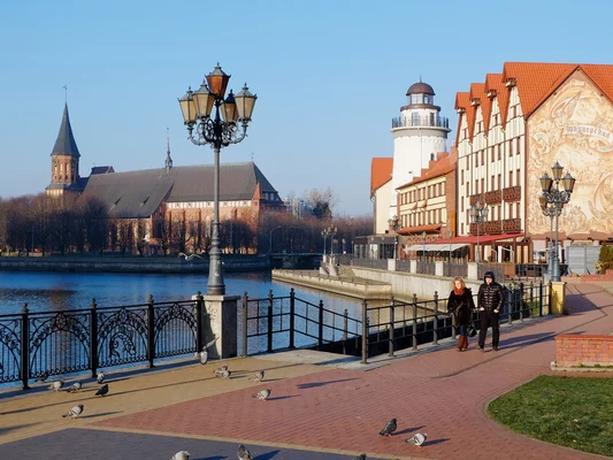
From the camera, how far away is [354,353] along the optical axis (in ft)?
81.9

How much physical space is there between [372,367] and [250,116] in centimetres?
551

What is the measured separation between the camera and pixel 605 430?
1037 centimetres

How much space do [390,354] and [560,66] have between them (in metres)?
46.6

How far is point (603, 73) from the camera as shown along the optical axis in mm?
57866

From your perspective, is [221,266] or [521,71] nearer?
[221,266]

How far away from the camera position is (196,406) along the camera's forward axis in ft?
38.8

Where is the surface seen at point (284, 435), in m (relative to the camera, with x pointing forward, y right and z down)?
(10.13, -0.26, 2.42)

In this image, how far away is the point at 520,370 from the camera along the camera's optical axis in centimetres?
1548

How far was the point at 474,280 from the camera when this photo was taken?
44.0 meters

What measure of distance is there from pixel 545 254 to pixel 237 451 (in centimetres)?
4905

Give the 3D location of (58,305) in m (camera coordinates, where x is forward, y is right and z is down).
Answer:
(54.81, -15.86, 4.81)

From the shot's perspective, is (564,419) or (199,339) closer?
(564,419)

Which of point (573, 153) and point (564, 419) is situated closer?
point (564, 419)

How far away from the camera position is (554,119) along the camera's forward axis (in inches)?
2216

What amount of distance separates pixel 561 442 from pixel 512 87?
52925mm

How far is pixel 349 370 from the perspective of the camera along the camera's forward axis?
15319 millimetres

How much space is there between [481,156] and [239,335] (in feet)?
133

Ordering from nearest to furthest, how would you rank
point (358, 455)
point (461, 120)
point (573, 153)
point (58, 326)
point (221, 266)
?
point (358, 455) → point (58, 326) → point (221, 266) → point (573, 153) → point (461, 120)

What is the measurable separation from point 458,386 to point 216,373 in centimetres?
397

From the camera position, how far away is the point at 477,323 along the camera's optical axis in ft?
76.4

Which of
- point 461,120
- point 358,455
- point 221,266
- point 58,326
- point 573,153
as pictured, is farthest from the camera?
point 461,120

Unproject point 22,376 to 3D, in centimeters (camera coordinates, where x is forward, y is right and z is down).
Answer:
(1334, -441, 228)
